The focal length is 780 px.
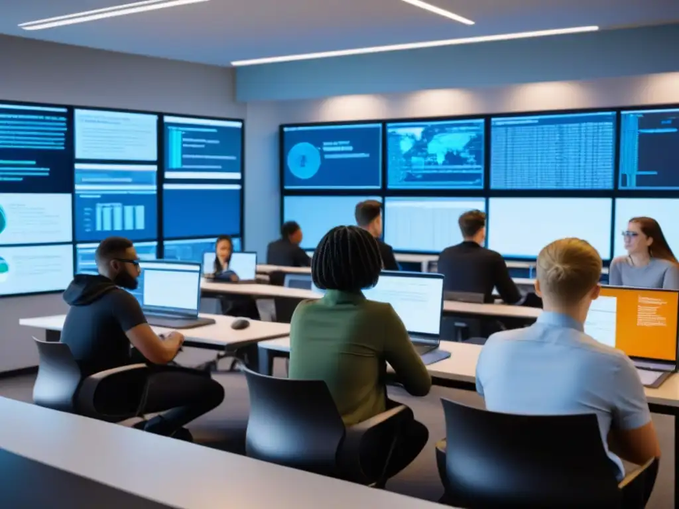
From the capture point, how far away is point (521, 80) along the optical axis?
6617mm

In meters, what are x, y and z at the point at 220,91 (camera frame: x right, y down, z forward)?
(-1.20, -1.65, 7.89)

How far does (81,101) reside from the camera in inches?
260

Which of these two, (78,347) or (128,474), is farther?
(78,347)

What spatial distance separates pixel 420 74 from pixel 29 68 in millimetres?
3328

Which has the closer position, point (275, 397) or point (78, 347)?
point (275, 397)

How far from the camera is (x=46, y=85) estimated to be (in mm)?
6348

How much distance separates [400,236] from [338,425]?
17.9 ft

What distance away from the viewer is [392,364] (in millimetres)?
2688

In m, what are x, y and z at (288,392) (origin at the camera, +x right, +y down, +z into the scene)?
(-0.16, 0.43, 2.46)

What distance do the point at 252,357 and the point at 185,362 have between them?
247 cm

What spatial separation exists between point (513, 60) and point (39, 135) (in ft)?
13.0

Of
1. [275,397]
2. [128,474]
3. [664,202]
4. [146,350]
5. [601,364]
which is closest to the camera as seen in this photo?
[128,474]

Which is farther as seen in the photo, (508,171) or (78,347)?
(508,171)

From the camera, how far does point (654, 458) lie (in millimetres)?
2154

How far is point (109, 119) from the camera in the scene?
6840 mm

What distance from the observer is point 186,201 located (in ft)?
25.0

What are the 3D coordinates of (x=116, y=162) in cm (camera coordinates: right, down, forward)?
(-197, -82, 691)

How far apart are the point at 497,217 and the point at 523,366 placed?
524 centimetres

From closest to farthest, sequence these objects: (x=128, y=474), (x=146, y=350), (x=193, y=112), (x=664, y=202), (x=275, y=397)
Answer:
(x=128, y=474) < (x=275, y=397) < (x=146, y=350) < (x=664, y=202) < (x=193, y=112)

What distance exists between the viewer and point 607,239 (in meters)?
6.69

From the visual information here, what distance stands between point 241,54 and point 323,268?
14.6 ft

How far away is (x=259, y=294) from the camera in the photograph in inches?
220
